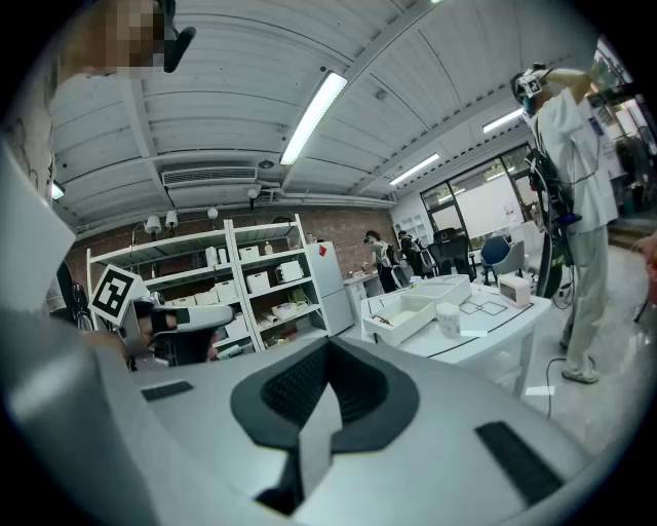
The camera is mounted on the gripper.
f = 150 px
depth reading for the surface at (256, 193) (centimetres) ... 204
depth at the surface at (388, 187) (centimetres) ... 404
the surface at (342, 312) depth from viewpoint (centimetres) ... 238
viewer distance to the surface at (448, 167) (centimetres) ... 307
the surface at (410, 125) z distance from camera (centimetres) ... 185
